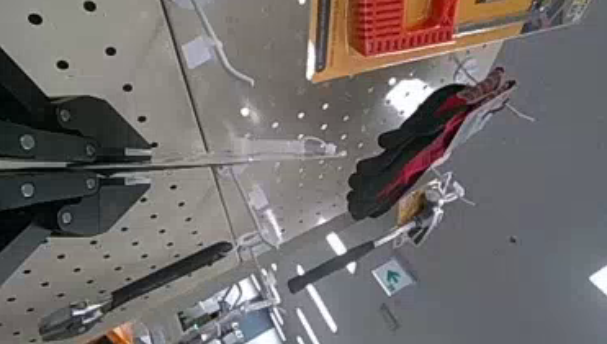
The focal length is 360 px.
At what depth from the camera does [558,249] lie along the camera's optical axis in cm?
146.7

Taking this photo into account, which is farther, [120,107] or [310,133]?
[310,133]

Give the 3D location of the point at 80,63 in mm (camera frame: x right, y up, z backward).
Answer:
(-139, 68, -216)

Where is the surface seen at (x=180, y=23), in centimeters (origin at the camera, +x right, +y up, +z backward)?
(-8.2, 9.9, -23.3)

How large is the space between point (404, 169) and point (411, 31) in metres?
0.182

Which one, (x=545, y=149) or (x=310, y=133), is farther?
(x=545, y=149)

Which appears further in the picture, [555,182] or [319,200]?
[555,182]

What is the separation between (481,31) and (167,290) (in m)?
0.445

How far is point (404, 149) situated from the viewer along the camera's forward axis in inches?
14.21

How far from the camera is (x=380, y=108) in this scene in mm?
420

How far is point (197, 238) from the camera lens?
0.408 m

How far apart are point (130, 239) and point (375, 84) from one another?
301mm

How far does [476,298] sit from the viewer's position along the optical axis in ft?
6.112

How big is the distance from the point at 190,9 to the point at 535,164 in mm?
1619

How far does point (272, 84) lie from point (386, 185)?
15.5cm

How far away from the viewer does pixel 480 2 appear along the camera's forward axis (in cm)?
24.4

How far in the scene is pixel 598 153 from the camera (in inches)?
51.88

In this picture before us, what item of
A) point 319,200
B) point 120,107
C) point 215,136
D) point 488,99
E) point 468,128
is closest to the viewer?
point 120,107

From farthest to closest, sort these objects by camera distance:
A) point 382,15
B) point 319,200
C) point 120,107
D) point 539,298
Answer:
point 539,298
point 319,200
point 120,107
point 382,15

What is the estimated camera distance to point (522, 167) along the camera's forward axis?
4.966ft

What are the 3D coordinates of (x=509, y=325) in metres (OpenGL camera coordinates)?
(0.998, -0.745, -1.733)

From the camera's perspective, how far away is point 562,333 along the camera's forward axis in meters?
1.523

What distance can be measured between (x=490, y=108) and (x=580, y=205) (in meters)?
1.317
